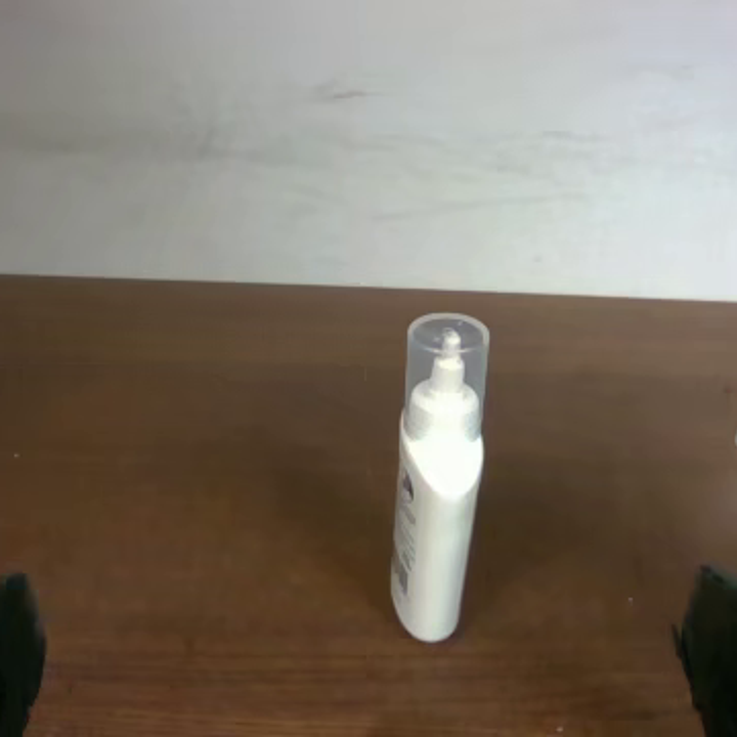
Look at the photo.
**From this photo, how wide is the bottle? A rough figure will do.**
roughly 3cm

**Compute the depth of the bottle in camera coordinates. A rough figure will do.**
roughly 24cm

